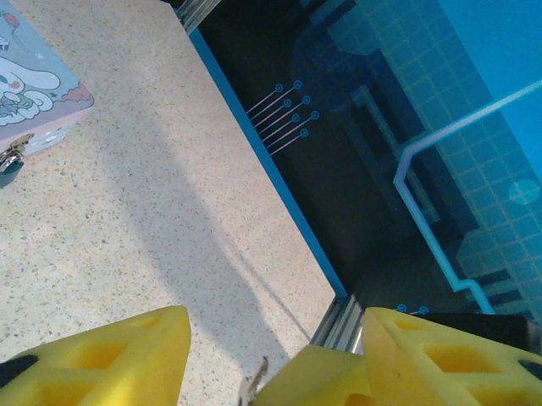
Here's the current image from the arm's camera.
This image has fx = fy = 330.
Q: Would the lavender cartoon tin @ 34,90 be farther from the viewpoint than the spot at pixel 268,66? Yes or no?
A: no
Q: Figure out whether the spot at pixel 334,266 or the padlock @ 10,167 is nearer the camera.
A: the padlock @ 10,167
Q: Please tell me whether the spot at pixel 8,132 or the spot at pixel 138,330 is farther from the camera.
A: the spot at pixel 8,132
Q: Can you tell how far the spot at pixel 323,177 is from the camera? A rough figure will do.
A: 71 centimeters
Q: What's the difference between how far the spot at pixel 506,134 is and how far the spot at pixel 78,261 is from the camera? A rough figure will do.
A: 22 centimeters
